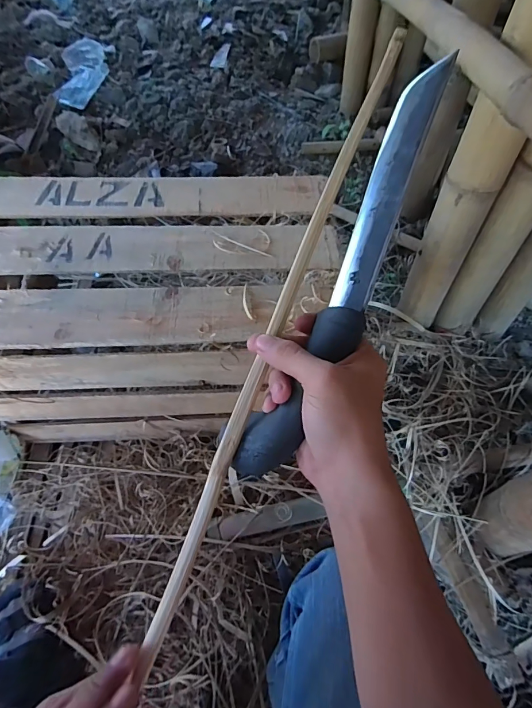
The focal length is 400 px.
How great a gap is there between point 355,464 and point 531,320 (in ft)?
3.261

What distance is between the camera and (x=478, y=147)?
0.575m

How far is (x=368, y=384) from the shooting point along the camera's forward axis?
0.265 m

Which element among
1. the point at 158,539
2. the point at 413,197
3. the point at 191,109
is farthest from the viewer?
the point at 191,109

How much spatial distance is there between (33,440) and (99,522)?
210mm

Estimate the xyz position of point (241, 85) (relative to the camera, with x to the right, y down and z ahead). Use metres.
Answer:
(-0.091, -1.005, 1.500)

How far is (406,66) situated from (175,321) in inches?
50.50

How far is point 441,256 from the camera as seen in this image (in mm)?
734

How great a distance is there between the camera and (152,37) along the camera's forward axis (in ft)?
5.474

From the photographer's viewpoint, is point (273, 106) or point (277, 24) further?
point (277, 24)

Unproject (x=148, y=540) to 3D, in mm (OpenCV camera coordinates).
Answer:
(-197, 313, 672)

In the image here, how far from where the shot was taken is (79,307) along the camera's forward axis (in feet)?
1.793

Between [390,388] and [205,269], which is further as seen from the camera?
[390,388]

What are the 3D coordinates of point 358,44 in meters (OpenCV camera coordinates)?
(0.289, -0.966, 1.249)

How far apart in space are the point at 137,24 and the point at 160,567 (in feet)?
6.782

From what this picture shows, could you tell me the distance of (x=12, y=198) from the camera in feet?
2.132

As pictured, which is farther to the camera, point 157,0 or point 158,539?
point 157,0

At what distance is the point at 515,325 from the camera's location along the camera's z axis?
1015 millimetres

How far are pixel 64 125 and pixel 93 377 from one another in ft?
3.735

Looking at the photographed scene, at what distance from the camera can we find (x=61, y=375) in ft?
1.865

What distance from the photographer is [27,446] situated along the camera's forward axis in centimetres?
81.0

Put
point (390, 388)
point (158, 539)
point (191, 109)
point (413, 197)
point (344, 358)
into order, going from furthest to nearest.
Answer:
1. point (191, 109)
2. point (413, 197)
3. point (390, 388)
4. point (158, 539)
5. point (344, 358)

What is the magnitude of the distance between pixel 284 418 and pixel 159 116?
1472 millimetres
